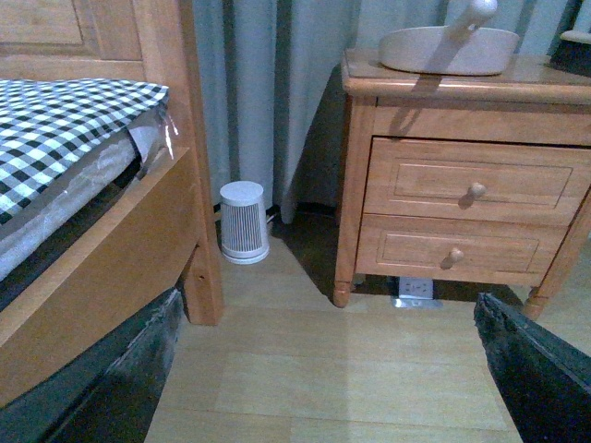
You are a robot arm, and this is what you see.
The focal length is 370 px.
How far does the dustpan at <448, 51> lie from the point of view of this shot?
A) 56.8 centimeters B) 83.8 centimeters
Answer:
A
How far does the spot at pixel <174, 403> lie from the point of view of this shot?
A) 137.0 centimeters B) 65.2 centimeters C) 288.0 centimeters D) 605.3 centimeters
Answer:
B
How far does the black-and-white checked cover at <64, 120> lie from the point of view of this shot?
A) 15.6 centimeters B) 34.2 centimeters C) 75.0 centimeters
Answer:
B
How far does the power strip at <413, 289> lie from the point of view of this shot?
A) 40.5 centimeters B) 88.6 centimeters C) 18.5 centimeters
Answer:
B
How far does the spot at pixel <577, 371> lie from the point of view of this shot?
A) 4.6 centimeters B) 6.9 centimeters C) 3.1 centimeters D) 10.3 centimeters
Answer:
B
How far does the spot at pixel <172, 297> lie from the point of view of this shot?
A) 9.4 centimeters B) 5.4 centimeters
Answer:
A
